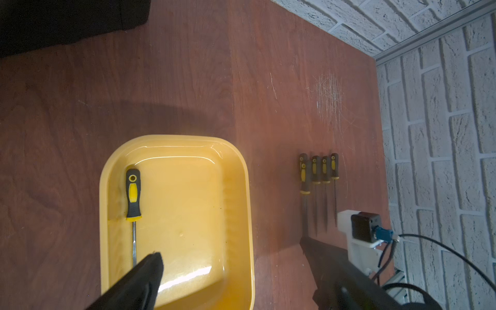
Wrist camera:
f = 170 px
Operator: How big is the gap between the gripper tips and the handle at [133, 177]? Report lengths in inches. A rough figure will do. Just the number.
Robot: 8
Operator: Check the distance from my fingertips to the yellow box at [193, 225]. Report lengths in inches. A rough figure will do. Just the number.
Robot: 8
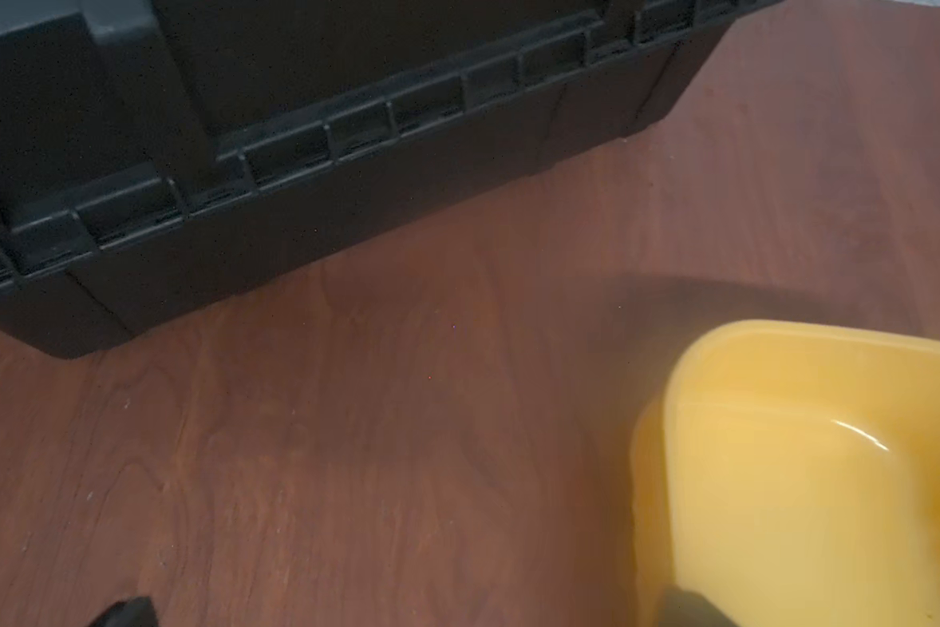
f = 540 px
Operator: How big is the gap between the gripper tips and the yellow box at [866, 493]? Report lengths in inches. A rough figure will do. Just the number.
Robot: 11
